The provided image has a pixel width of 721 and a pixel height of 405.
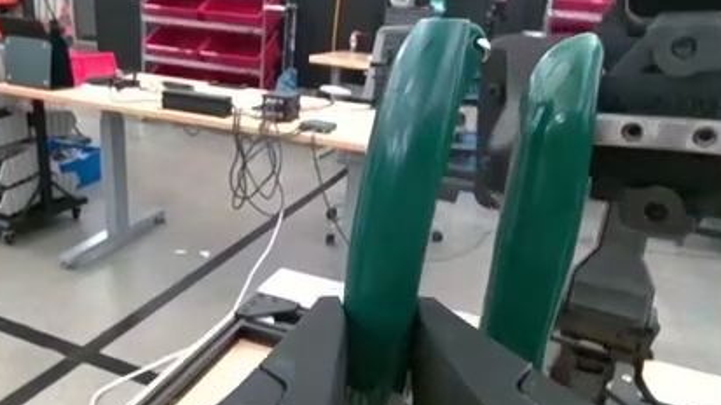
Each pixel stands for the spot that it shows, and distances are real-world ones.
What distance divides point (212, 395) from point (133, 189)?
314.9cm

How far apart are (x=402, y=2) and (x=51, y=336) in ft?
11.571

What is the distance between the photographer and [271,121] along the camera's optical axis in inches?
79.72

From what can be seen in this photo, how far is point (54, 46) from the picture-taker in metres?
2.187

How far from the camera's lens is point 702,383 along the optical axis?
2.148 ft

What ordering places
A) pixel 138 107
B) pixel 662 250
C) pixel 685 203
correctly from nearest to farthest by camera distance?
pixel 685 203
pixel 138 107
pixel 662 250

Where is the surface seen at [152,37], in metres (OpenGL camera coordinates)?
(-1.830, 1.446, -4.919)

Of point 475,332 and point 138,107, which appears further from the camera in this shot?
point 138,107

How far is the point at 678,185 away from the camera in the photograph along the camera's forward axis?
0.615ft

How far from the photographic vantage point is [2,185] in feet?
8.196

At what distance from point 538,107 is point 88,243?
9.127ft

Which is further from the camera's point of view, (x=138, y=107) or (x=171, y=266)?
(x=171, y=266)

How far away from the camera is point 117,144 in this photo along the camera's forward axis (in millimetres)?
2565

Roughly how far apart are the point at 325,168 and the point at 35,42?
6.807ft

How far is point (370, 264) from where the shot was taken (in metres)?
0.091

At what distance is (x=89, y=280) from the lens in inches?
92.83

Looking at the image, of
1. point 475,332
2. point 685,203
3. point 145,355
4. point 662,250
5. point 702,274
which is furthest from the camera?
point 662,250

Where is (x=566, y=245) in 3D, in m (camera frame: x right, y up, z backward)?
(0.034, -0.007, -0.097)

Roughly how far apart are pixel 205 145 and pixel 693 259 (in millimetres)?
3414

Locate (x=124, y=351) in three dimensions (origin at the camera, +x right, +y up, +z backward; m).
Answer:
(-0.833, -0.526, -1.919)

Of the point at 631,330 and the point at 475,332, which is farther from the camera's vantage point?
the point at 631,330

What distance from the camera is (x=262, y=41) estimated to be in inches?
181.22

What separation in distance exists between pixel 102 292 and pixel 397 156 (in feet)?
8.115
